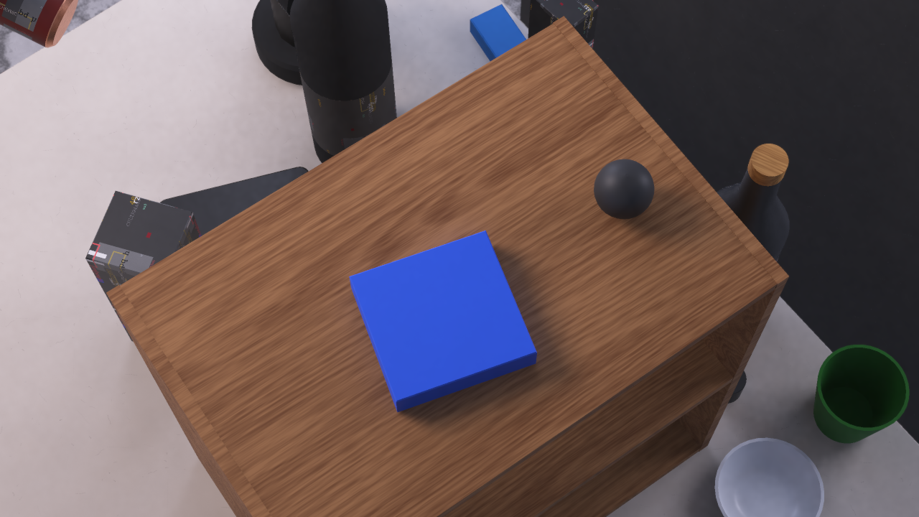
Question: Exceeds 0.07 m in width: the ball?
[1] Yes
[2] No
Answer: 2

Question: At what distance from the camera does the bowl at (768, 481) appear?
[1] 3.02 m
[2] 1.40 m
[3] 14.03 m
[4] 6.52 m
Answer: 2

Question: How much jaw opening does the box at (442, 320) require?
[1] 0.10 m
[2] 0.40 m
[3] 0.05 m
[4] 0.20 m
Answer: 1

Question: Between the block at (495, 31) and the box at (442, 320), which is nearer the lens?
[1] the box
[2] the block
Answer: 1

